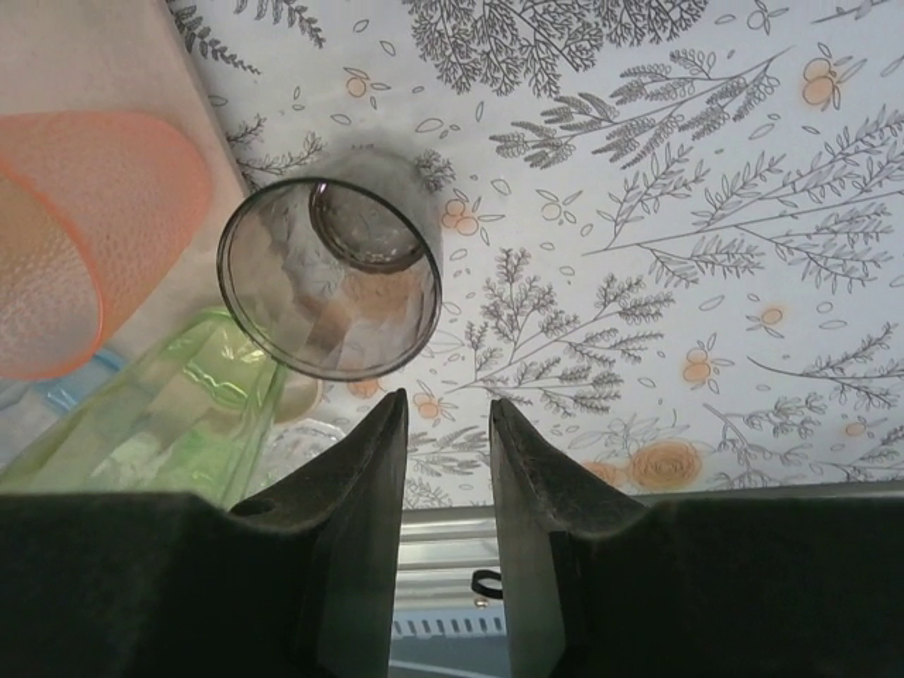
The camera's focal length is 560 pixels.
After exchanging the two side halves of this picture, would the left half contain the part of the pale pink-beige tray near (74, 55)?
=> No
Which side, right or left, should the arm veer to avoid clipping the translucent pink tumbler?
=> Right
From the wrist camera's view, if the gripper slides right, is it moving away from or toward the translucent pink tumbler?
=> Away from
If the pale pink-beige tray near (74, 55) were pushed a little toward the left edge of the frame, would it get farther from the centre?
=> Yes
